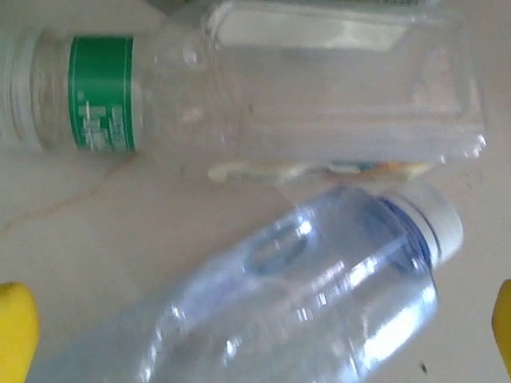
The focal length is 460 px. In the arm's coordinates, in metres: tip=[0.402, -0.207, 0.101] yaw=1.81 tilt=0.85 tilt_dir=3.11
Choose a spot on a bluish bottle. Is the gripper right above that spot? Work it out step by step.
Bluish bottle: at (279, 324)
Spot straight below the gripper: (201, 306)
Gap right in the image: about 0.030 m
Gap up in the image: about -0.006 m
Image right, in the arm's axes = (cos(yaw), sin(yaw)) = (cos(1.81), sin(1.81)) = (-0.237, 0.972)
Image up, in the arm's axes = (-sin(yaw), cos(yaw)) = (-0.972, -0.237)
Move = gap right * image right + gap up * image up = 0.030 * (-0.237, 0.972) + (-0.006) * (-0.972, -0.237) = (-0.001, 0.031) m
Goal = tip + move = (0.402, -0.207) + (-0.001, 0.031) = (0.401, -0.176) m
Length of the move = sqrt((-0.001)^2 + 0.031^2) = 0.031 m
Lined up (within 0.02 m)? 0.031 >= 0.02, so no
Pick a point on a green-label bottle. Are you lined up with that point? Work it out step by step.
Green-label bottle: at (268, 90)
Spot straight below the gripper: (201, 306)
Gap right in the image: about 0.010 m
Gap up in the image: about 0.063 m
Image right, in the arm's axes = (cos(yaw), sin(yaw)) = (cos(1.81), sin(1.81)) = (-0.237, 0.972)
Image up, in the arm's axes = (-sin(yaw), cos(yaw)) = (-0.972, -0.237)
Move = gap right * image right + gap up * image up = 0.010 * (-0.237, 0.972) + 0.063 * (-0.972, -0.237) = (-0.064, -0.005) m
Goal = tip + move = (0.402, -0.207) + (-0.064, -0.005) = (0.338, -0.212) m
Length of the move = sqrt((-0.064)^2 + (-0.005)^2) = 0.064 m
Lined up (within 0.02 m)? 0.064 >= 0.02, so no
